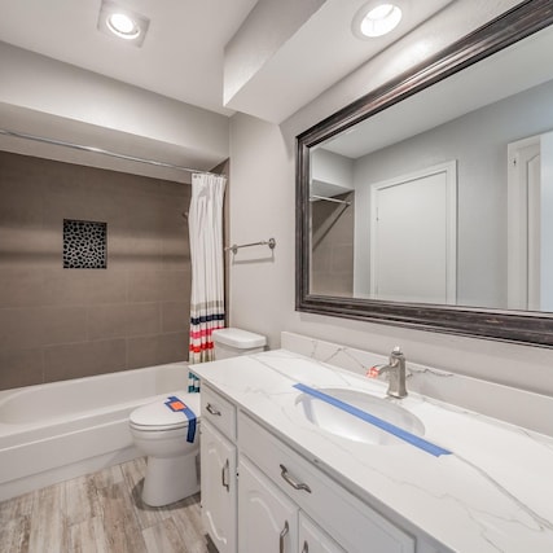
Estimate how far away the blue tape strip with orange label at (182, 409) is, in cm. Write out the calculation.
Opposite edges: (167, 397), (194, 442)
Real size: about 30.0 cm
Apparent size = sqrt((194 - 167)^2 + (442 - 397)^2) = 52 px
Focal length: about 310 px
Depth = focal length * real size / apparent size = 310 * 30.0 / 52 = 178.8 cm
